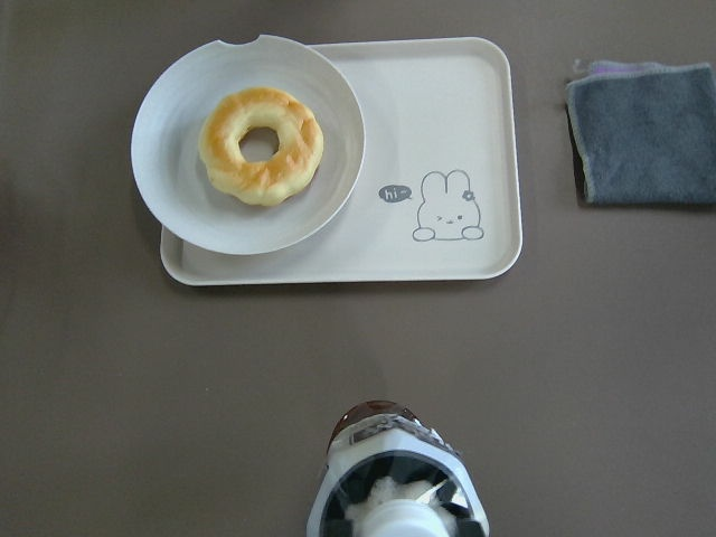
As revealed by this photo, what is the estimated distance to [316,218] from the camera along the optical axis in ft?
1.451

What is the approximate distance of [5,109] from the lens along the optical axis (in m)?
0.501

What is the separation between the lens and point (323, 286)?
44.1 centimetres

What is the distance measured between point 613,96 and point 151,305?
441 millimetres

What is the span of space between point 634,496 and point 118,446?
40.8cm

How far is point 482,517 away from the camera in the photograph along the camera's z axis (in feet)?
0.598

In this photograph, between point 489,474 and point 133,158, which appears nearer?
point 489,474

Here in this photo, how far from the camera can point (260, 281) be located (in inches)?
17.14

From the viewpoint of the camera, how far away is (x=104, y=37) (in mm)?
510

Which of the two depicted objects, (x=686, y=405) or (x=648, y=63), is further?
(x=648, y=63)

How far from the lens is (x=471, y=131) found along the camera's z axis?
46.0 centimetres

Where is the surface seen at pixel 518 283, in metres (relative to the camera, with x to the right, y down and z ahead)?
(0.132, 0.014, 0.429)

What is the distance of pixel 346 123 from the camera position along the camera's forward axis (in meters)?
0.461

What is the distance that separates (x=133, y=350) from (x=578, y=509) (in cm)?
37.8

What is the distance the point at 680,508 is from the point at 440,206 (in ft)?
0.968

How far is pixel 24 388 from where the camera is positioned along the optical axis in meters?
0.440

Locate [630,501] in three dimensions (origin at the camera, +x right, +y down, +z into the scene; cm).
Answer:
(20.4, 17.7, 38.8)

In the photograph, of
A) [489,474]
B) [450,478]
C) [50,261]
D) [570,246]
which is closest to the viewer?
[450,478]

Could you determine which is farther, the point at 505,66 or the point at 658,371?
the point at 505,66

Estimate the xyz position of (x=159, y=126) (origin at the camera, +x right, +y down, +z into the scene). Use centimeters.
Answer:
(-17.6, -12.3, 45.5)

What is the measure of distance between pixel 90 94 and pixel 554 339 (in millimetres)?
480

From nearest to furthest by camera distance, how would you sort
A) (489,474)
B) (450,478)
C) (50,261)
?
(450,478) < (489,474) < (50,261)

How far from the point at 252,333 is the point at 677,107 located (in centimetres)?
41.3
